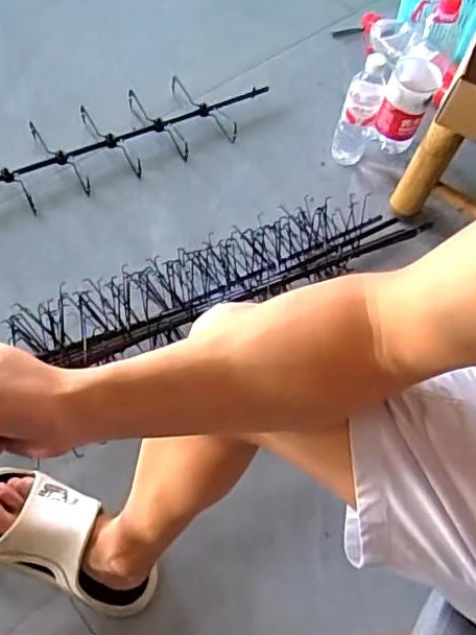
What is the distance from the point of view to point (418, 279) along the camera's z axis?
354 mm

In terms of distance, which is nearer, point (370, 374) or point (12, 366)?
point (12, 366)

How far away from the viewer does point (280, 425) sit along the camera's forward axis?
1.300 feet

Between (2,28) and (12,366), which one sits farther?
(2,28)

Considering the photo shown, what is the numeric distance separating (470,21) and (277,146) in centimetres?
40.7

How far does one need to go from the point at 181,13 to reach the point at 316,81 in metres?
0.374

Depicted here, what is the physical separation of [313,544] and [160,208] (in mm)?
550

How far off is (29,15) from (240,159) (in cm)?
51.9

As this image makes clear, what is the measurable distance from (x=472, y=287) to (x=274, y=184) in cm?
74.1

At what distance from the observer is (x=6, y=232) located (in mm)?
912

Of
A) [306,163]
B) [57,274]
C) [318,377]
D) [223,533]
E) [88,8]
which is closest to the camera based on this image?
[318,377]

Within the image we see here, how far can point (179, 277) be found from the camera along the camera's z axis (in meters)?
0.830

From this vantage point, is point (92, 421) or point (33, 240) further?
point (33, 240)

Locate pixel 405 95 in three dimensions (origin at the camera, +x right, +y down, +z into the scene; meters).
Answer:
(0.266, -0.353, 0.959)

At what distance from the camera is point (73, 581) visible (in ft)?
2.142

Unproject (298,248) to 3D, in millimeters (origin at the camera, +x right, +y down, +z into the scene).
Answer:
(88, -103, 891)

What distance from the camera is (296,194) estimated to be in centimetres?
102.5

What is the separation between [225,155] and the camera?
3.335ft

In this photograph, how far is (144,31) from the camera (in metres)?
1.247

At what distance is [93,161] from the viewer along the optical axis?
96.7 cm

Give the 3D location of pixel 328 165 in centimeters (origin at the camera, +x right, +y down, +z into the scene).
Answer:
(15.6, -26.3, 104.3)

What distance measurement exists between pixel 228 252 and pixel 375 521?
19.33 inches

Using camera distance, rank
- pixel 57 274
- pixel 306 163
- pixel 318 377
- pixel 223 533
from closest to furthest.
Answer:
pixel 318 377, pixel 223 533, pixel 57 274, pixel 306 163
